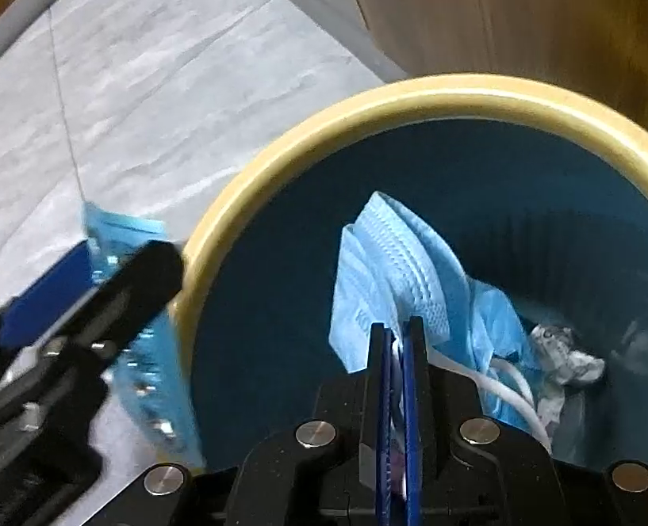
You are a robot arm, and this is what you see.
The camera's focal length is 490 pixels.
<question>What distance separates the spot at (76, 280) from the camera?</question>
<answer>Approx. 7.4 inches.</answer>
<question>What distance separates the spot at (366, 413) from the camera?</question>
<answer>Approx. 3.5 inches.</answer>
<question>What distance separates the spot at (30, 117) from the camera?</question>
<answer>Approx. 34.5 inches.</answer>
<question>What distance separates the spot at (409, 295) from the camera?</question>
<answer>Approx. 5.3 inches.</answer>
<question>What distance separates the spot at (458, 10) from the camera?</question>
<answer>Approx. 10.3 inches.</answer>
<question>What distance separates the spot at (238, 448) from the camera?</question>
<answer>Approx. 9.4 inches.</answer>
